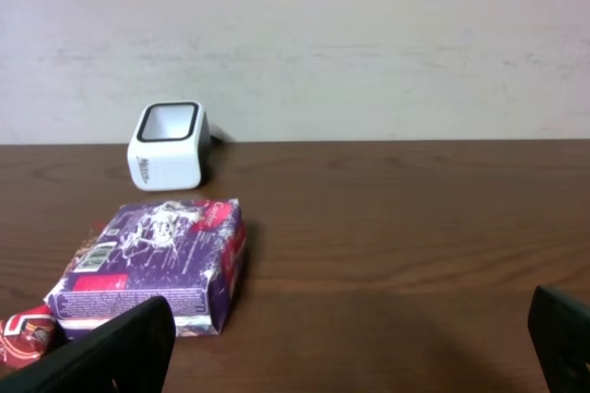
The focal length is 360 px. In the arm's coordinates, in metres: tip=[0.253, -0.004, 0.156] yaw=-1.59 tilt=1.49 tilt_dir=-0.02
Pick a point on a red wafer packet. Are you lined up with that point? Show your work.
Red wafer packet: at (24, 331)
Where the gripper would land if lowered vertically: below the image
Error right in the image: about -0.223 m
Error up in the image: about 0.100 m
Image right, in the arm's axes = (cos(yaw), sin(yaw)) = (cos(-1.59), sin(-1.59)) = (-0.019, -1.000)
Image up, in the arm's axes = (-sin(yaw), cos(yaw)) = (1.000, -0.019)
Move = error right * image right + error up * image up = -0.223 * (-0.019, -1.000) + 0.100 * (1.000, -0.019) = (0.104, 0.221) m
Goal = tip + move = (0.253, -0.004) + (0.104, 0.221) = (0.357, 0.217) m
Distance to move = sqrt(0.104^2 + 0.221^2) = 0.244 m
Lined up (within 0.02 m)? 0.244 >= 0.02, so no
